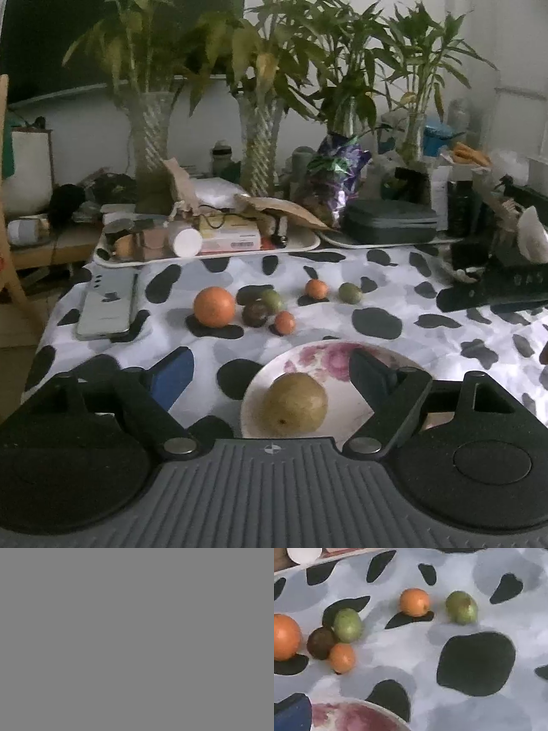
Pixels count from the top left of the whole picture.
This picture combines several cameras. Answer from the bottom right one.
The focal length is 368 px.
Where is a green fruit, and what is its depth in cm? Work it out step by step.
Location: (347, 625)
Edges: (339, 611), (355, 641)
Apparent size = sqrt((355 - 339)^2 + (641 - 611)^2) = 34 px
Actual size: about 3.7 cm
Distance = focal length * actual size / apparent size = 368 * 3.7 / 34 = 40.0 cm
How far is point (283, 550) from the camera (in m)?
0.522
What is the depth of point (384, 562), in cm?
44.4
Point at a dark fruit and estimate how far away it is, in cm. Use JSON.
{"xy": [321, 642], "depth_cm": 36.8}
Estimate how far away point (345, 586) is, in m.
0.438
